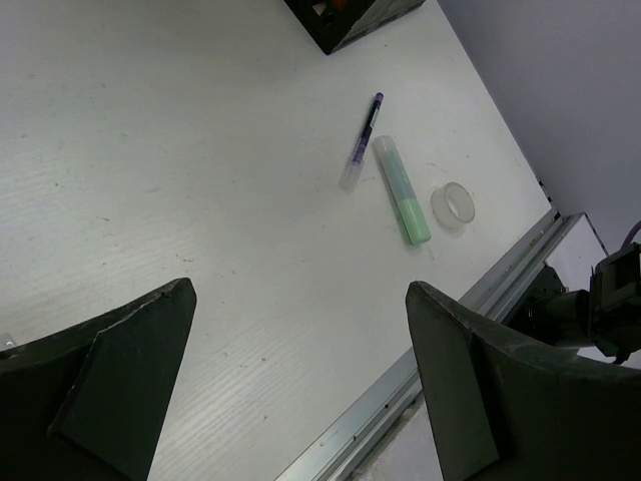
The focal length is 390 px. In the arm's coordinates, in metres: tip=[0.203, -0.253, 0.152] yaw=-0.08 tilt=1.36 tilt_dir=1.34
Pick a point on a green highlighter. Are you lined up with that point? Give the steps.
Green highlighter: pixel (402, 190)
Going straight down, the gripper lands at: (187, 342)
Gap right in the picture ≈ 0.186 m
Gap up in the picture ≈ 0.165 m
Picture right, in the arm's axes = (cos(yaw), sin(yaw)) = (cos(-0.08), sin(-0.08)) = (0.997, -0.080)
Picture up, in the arm's axes = (-sin(yaw), cos(yaw)) = (0.080, 0.997)
Move = gap right × picture right + gap up × picture up = 0.186 × (0.997, -0.080) + 0.165 × (0.080, 0.997) = (0.199, 0.150) m
Target = tip + move = (0.203, -0.253) + (0.199, 0.150) = (0.402, -0.103) m
Length of the move = √(0.199² + 0.150²) = 0.249 m
Lined up (within 0.02 m)? 0.249 ≥ 0.02, so no
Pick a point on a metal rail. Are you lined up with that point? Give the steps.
Metal rail: pixel (401, 383)
Going straight down, the gripper lands at: (187, 342)
Gap right in the picture ≈ 0.188 m
Gap up in the picture ≈ -0.015 m
Picture right, in the arm's axes = (cos(yaw), sin(yaw)) = (cos(-0.08), sin(-0.08)) = (0.997, -0.080)
Picture up, in the arm's axes = (-sin(yaw), cos(yaw)) = (0.080, 0.997)
Move = gap right × picture right + gap up × picture up = 0.188 × (0.997, -0.080) + (-0.015) × (0.080, 0.997) = (0.186, -0.030) m
Target = tip + move = (0.203, -0.253) + (0.186, -0.030) = (0.389, -0.283) m
Length of the move = √(0.186² + (-0.030)²) = 0.188 m
Lined up (within 0.02 m)? 0.188 ≥ 0.02, so no
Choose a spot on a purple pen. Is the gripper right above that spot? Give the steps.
Purple pen: pixel (358, 155)
Going straight down, the gripper lands at: (187, 342)
Gap right in the picture ≈ 0.135 m
Gap up in the picture ≈ 0.191 m
Picture right, in the arm's axes = (cos(yaw), sin(yaw)) = (cos(-0.08), sin(-0.08)) = (0.997, -0.080)
Picture up, in the arm's axes = (-sin(yaw), cos(yaw)) = (0.080, 0.997)
Move = gap right × picture right + gap up × picture up = 0.135 × (0.997, -0.080) + 0.191 × (0.080, 0.997) = (0.150, 0.180) m
Target = tip + move = (0.203, -0.253) + (0.150, 0.180) = (0.353, -0.073) m
Length of the move = √(0.150² + 0.180²) = 0.234 m
Lined up (within 0.02 m)? 0.234 ≥ 0.02, so no
